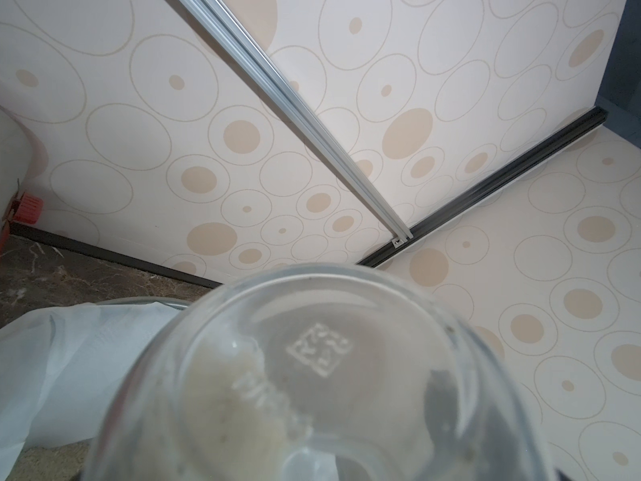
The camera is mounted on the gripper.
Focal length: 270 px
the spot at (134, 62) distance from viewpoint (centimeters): 32.7
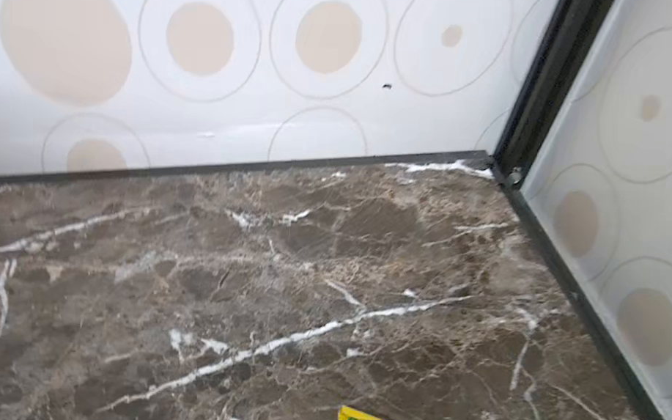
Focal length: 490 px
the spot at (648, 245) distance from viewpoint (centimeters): 42.4
